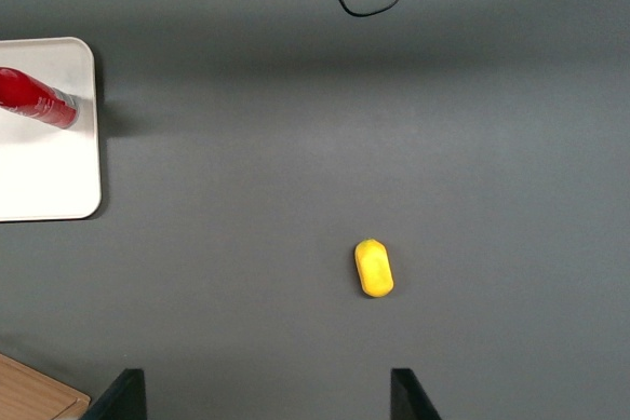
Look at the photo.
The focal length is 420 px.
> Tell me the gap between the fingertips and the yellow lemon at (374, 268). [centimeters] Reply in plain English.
The yellow lemon at (374, 268) sits 43.6cm from the gripper's fingertips.
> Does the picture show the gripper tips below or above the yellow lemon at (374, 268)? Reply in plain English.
The gripper tips appear below the yellow lemon at (374, 268) in the picture.
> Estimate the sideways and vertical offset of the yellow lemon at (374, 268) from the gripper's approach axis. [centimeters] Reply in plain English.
The in-plane displacement from the gripper axis to the yellow lemon at (374, 268) amounts to 12.4cm to the right and 4.8cm down.
